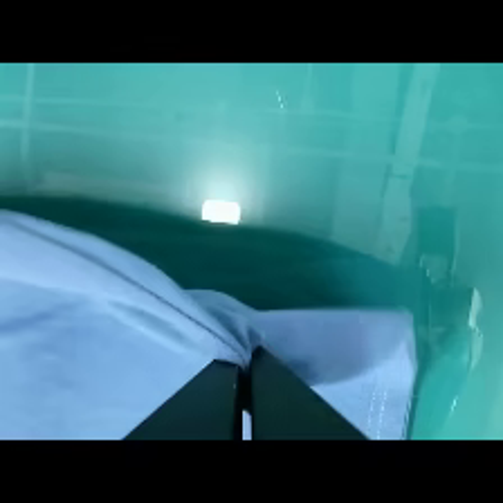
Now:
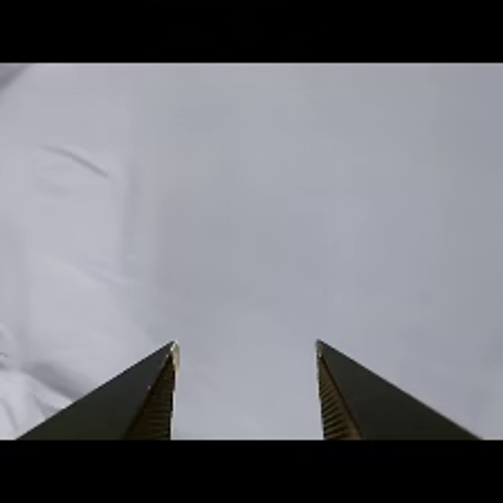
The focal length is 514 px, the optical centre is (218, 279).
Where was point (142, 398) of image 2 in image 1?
on the gripper
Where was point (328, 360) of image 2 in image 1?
on the gripper
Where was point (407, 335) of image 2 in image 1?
out of view
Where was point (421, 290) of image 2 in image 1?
out of view
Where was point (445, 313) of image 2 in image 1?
out of view
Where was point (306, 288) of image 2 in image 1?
out of view
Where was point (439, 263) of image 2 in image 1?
out of view
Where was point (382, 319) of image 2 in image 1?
out of view
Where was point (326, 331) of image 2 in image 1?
out of view
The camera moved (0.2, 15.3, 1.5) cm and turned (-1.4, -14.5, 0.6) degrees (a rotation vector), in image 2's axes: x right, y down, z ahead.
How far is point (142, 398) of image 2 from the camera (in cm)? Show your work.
Same point in image 1: it moves with the camera, so can't triangulate
Depth by eye: about 12.8 cm
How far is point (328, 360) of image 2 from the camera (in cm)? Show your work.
Same point in image 1: it moves with the camera, so can't triangulate
Depth by eye: about 14.7 cm
